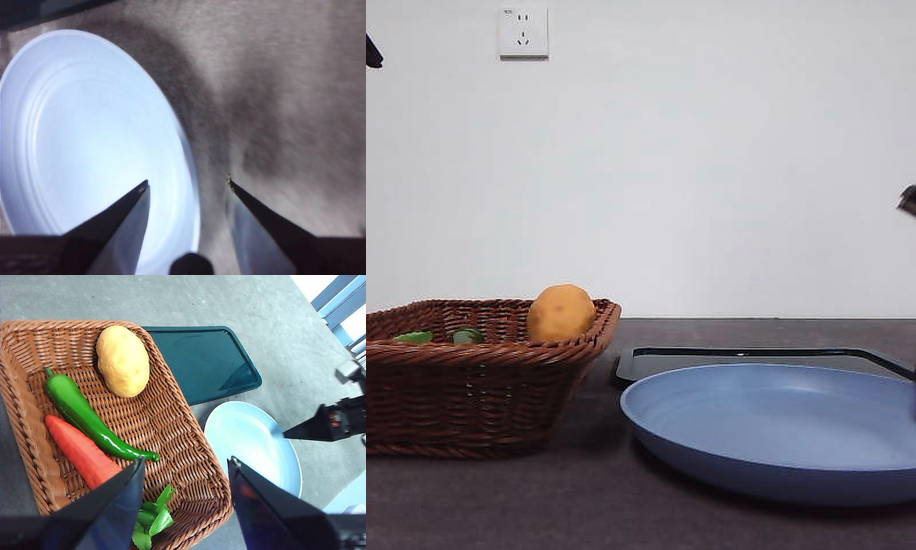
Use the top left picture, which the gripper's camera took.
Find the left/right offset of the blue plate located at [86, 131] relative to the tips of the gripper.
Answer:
0.080 m to the left.
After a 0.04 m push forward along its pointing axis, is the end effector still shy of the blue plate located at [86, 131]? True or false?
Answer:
True.
